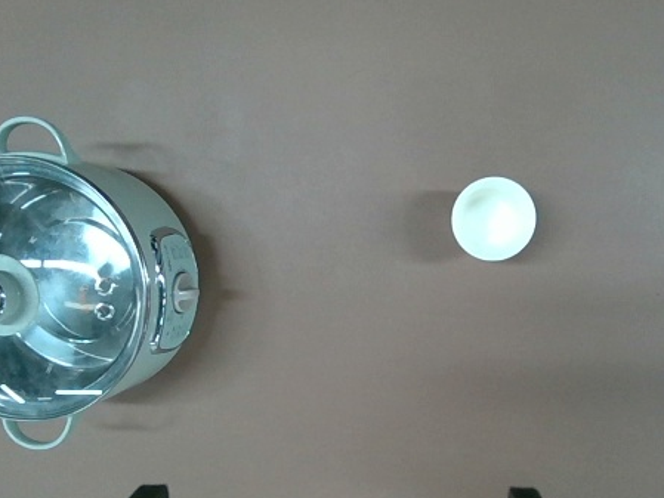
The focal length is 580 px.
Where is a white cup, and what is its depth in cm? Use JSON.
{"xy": [493, 213], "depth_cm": 55.0}
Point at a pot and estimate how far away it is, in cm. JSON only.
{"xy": [49, 272], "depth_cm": 55.7}
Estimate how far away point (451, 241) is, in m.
0.62
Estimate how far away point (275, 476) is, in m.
0.66
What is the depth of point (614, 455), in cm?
63.5
